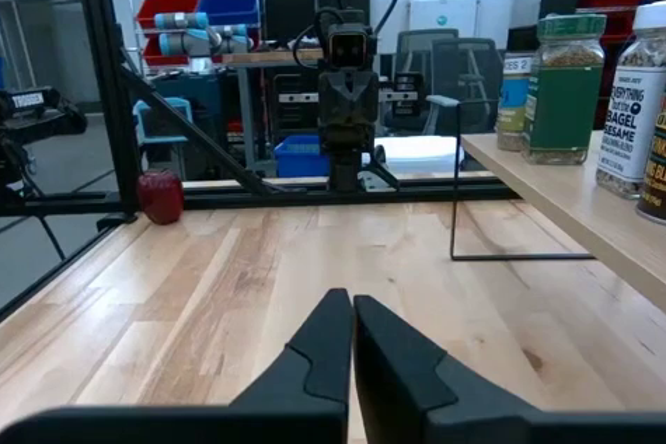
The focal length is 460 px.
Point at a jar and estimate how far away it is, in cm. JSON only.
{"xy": [567, 65], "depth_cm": 32.9}
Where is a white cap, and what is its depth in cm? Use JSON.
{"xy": [661, 14], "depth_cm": 24.3}
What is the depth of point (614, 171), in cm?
28.1
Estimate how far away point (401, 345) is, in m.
0.08
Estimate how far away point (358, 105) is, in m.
0.54
